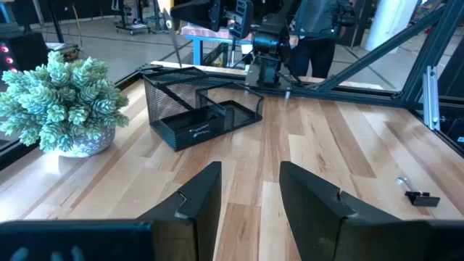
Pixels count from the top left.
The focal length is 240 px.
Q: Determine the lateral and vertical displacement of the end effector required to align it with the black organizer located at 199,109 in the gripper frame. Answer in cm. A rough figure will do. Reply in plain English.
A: To line the gripper up with the black organizer located at 199,109 in its own frame, it should move 8cm left and 6cm down.
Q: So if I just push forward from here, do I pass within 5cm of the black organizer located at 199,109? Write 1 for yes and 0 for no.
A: 0
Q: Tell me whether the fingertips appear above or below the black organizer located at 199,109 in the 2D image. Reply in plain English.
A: In the 2D image, the fingertips are below the black organizer located at 199,109.
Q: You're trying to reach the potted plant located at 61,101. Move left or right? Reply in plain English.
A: Measured against the claw, the potted plant located at 61,101 lies left.
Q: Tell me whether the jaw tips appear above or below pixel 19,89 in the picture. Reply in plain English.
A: The jaw tips appear below pixel 19,89 in the picture.
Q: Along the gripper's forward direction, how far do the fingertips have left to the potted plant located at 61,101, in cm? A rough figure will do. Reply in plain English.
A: Counting only the direction the gripper points, the potted plant located at 61,101 is ahead of the jaw tips by 19cm.
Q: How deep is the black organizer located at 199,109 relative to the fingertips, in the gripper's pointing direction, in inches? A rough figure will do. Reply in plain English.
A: To be level with the black organizer located at 199,109, the gripper must still advance 14in.
